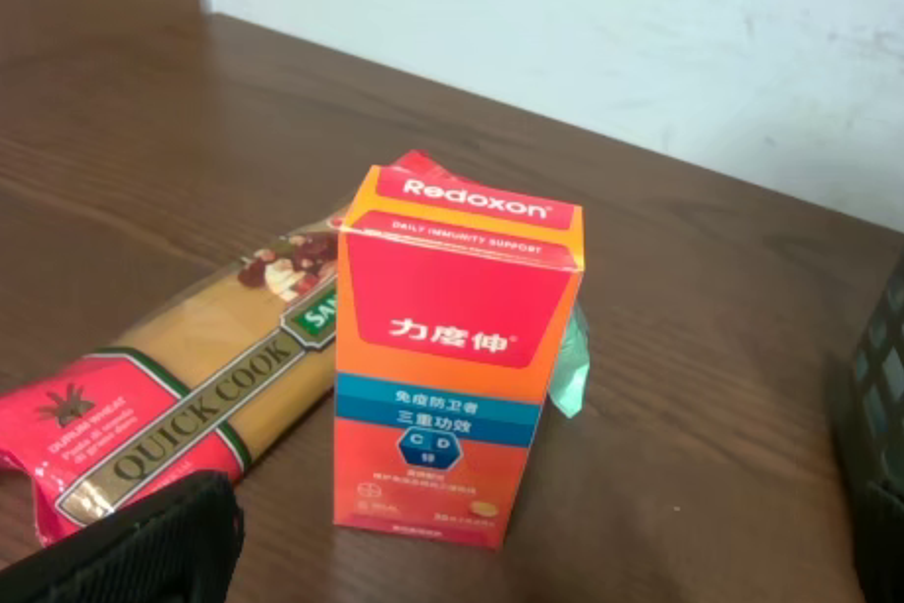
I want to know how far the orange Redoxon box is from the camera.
About 17.7 cm.

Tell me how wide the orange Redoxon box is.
About 6.7 cm.

